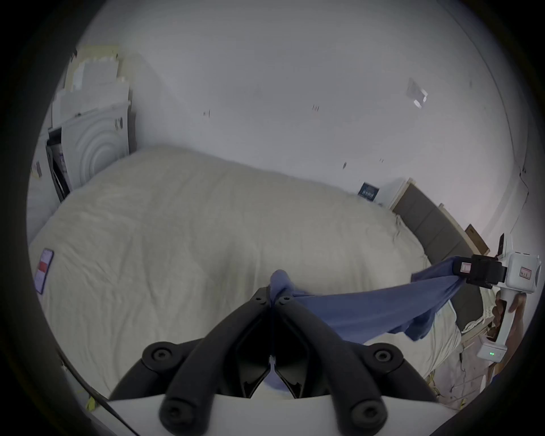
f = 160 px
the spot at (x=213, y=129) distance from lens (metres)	0.878
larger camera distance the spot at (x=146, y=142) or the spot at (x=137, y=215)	spot at (x=146, y=142)
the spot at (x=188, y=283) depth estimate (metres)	0.334
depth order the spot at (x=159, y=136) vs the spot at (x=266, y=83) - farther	spot at (x=159, y=136)
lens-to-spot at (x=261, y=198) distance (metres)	0.701
